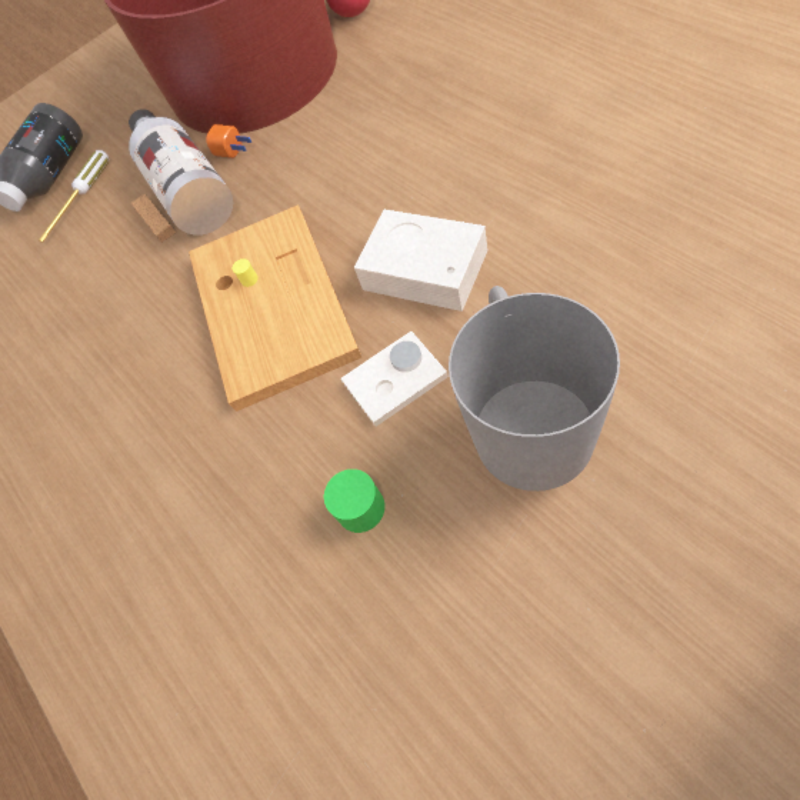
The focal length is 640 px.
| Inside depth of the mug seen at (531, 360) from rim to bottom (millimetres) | 100 |
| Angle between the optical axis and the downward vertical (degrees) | 30 |
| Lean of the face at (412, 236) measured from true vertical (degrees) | 89 |
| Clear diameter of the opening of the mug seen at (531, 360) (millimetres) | 97 |
